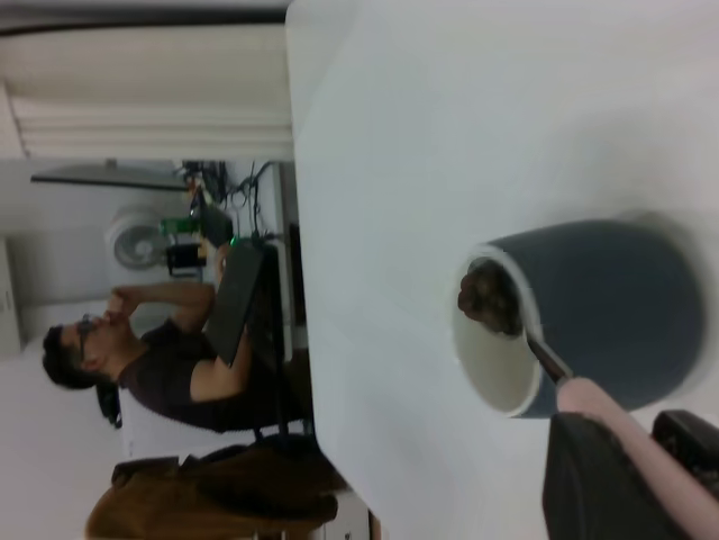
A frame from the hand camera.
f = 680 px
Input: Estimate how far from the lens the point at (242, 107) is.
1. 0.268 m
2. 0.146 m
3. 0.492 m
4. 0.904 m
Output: 4.
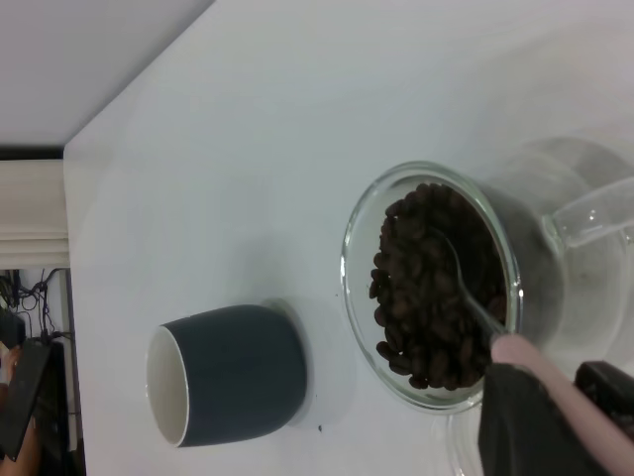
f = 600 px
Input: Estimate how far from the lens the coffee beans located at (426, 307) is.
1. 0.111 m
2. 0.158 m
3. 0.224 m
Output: 3.
